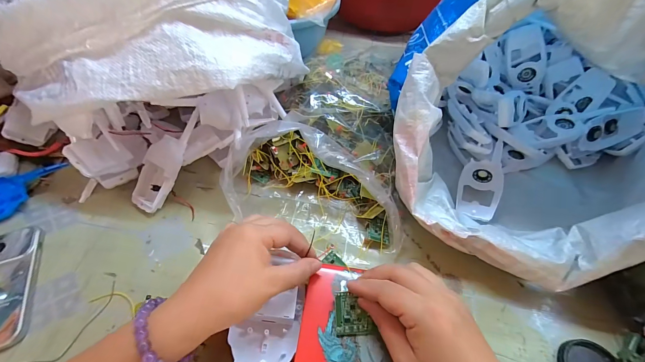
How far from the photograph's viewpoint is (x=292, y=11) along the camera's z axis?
1.885ft

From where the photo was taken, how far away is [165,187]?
15.61 inches

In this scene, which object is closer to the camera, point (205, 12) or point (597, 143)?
point (205, 12)

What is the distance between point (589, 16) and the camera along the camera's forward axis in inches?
10.98

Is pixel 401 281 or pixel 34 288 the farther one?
pixel 34 288

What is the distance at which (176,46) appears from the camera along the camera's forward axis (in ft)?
1.02

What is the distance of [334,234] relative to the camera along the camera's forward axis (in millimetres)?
404

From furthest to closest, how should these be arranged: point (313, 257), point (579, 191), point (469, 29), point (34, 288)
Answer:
point (579, 191), point (34, 288), point (469, 29), point (313, 257)

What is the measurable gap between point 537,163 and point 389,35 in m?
0.54

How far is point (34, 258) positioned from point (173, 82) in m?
0.28

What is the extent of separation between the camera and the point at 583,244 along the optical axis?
1.086ft

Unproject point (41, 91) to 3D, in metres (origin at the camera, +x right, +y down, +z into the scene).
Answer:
(-0.332, -0.105, 0.333)

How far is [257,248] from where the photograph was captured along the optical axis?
0.22 m

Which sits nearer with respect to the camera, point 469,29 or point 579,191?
point 469,29

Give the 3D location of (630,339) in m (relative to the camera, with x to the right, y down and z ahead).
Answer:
(0.356, 0.183, 0.326)

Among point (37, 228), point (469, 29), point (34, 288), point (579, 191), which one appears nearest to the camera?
point (469, 29)

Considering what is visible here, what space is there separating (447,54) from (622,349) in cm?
39.3

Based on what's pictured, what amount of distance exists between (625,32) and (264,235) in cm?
39.8

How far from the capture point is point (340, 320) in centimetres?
24.1

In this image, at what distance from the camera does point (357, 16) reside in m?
0.85

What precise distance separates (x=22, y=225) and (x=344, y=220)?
43.8 centimetres

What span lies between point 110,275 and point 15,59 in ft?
0.92

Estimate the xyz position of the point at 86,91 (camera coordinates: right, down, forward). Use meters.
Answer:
(-0.266, -0.101, 0.318)
